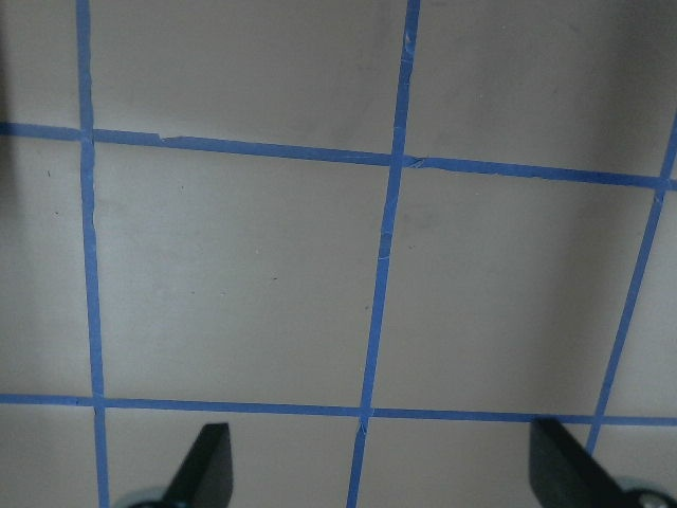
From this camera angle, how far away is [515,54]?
39.1 centimetres

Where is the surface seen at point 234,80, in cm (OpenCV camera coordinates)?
(-8.2, -13.4, 38.1)

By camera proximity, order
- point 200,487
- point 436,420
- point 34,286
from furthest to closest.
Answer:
point 436,420 > point 34,286 > point 200,487

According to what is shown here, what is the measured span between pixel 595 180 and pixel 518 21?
0.15 m

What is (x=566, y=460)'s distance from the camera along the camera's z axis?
0.390ft

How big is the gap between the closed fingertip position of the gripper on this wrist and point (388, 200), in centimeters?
27.8

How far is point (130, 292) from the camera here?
16.59 inches

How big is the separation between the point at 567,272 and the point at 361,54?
26.5 cm

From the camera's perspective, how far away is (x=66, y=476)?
46.7cm

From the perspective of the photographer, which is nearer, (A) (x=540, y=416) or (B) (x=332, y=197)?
(B) (x=332, y=197)

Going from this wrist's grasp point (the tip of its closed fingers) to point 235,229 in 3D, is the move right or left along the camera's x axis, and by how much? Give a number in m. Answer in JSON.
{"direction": "left", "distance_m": 0.100}

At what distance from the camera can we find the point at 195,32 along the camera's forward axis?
0.37 meters

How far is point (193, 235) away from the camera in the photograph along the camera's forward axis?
412 mm

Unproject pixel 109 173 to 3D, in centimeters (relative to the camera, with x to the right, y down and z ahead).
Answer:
(-18.5, -6.5, 39.3)

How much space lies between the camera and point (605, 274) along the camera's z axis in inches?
17.76

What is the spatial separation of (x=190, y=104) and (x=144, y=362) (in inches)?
9.02

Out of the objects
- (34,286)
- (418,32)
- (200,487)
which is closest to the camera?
(200,487)

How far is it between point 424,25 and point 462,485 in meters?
0.44

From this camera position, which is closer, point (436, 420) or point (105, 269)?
point (105, 269)

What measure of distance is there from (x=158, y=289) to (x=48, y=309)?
95mm

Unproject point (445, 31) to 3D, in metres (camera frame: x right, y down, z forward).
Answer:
(0.082, -0.173, 0.382)

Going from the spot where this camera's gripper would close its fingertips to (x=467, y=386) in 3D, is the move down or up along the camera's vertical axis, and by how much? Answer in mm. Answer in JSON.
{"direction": "down", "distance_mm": 70}

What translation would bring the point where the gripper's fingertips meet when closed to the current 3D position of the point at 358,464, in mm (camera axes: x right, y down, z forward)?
(5, 151, 329)

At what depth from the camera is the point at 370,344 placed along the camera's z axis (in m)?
0.45

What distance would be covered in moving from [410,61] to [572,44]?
0.13 m

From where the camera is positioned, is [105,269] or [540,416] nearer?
[105,269]

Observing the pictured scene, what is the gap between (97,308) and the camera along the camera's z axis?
0.42m
